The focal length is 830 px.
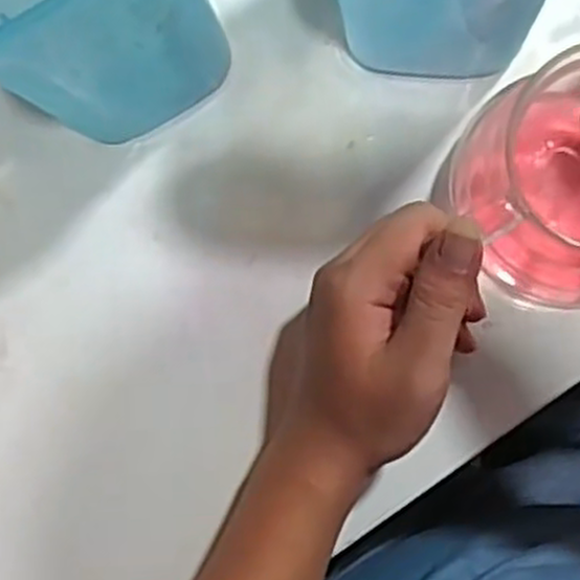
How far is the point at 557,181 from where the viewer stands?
0.38m

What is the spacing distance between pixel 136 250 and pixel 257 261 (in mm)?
60

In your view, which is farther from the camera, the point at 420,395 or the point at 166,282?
the point at 166,282

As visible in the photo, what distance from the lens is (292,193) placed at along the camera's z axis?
1.322 feet

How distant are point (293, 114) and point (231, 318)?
0.10m

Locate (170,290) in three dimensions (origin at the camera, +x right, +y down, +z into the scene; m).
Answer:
(-0.059, 0.001, 0.408)

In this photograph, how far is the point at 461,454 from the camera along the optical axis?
38.9 centimetres

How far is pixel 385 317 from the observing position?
1.072 feet

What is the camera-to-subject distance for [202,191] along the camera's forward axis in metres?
0.41

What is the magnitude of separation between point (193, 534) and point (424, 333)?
0.17 m

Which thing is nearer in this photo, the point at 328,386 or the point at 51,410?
the point at 328,386

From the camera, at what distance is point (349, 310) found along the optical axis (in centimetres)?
32.7

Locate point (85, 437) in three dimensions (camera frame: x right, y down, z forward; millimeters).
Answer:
(-101, 73, 408)

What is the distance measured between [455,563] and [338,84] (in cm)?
23.5

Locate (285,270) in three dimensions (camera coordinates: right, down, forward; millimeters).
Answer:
(-2, -9, 403)

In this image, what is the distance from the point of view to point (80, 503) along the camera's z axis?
0.41 meters

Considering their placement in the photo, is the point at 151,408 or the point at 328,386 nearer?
the point at 328,386

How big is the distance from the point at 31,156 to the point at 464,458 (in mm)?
259

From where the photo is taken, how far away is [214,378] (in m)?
0.40

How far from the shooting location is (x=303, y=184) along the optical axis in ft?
1.32

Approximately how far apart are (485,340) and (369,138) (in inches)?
4.36
